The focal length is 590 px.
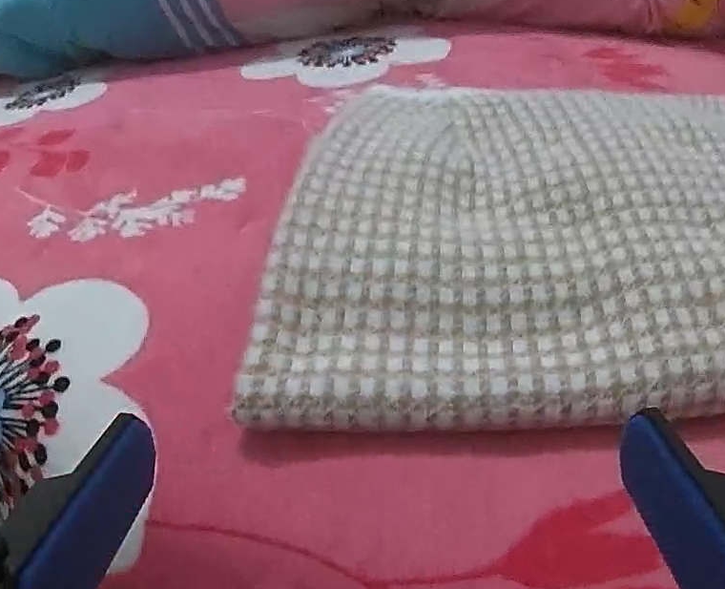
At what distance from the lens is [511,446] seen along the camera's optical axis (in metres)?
0.241

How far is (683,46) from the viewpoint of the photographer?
0.636 meters

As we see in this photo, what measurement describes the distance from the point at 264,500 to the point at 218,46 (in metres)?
0.678

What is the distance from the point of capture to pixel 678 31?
2.129 ft

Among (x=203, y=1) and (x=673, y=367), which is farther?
(x=203, y=1)

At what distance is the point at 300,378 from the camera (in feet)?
0.832

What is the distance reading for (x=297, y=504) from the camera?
0.776 feet

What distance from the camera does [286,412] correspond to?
24.6 cm

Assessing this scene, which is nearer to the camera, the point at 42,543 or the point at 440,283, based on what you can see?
the point at 42,543

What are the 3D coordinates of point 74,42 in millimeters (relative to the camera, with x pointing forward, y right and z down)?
(726, -426, -359)

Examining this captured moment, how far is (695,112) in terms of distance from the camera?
1.197 ft

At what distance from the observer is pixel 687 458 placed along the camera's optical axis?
89mm

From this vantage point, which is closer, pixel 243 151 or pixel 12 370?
pixel 12 370

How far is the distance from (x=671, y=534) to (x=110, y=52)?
0.884 metres

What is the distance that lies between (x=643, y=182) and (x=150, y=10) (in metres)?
0.653

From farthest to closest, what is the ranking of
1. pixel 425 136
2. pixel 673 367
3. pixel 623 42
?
pixel 623 42
pixel 425 136
pixel 673 367

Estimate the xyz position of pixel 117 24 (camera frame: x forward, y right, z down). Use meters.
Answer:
(0.693, -0.340, -0.363)

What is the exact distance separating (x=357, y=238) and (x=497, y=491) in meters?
0.146

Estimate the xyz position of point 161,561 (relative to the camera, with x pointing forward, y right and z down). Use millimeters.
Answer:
(238, -92, 123)

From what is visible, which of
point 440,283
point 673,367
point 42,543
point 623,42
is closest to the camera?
point 42,543

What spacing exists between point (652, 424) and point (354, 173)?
0.882ft

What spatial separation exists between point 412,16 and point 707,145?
566 millimetres

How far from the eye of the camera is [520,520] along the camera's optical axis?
0.711 feet
